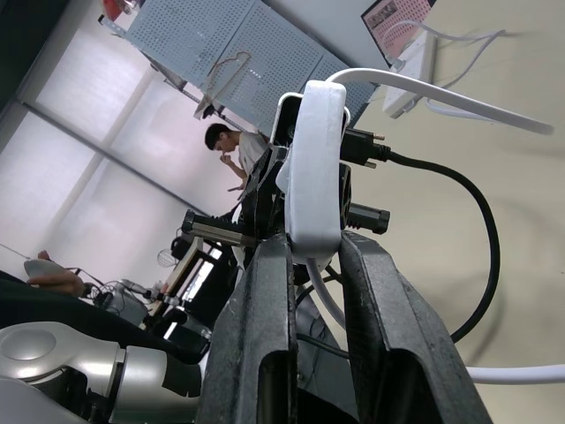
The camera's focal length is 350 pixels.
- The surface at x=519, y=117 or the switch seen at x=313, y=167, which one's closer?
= switch seen at x=313, y=167
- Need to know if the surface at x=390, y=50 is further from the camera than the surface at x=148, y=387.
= Yes.
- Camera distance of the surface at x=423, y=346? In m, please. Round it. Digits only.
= 0.06
